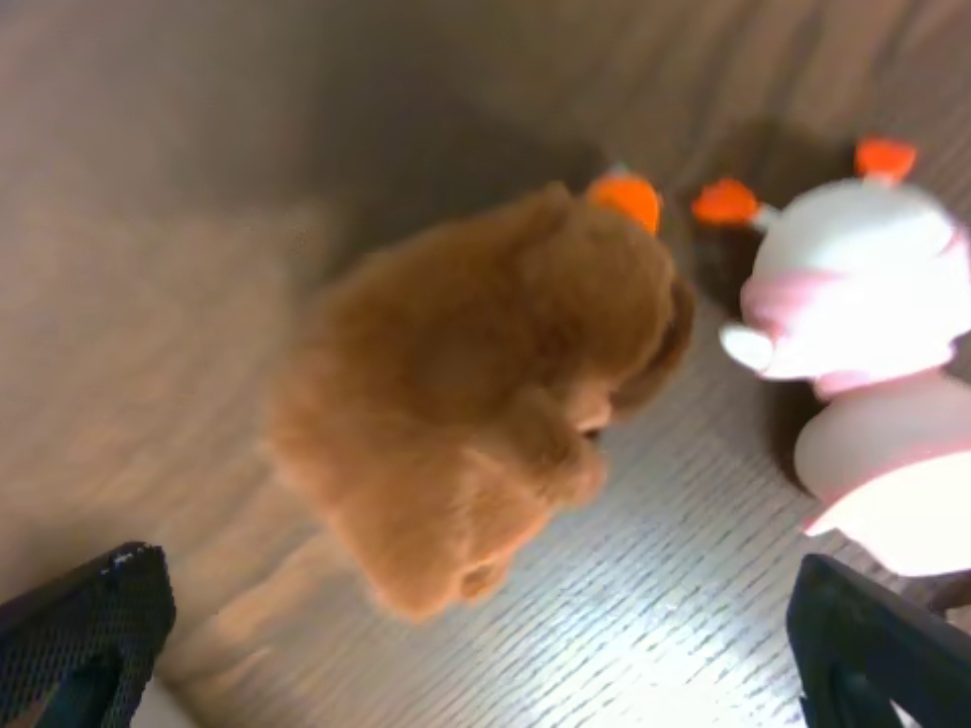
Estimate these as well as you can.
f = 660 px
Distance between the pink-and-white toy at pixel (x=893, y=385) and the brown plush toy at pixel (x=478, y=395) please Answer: 10.9cm.
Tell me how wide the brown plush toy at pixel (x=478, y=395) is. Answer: 10.3cm.
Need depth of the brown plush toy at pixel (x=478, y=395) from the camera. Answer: 14.7cm.
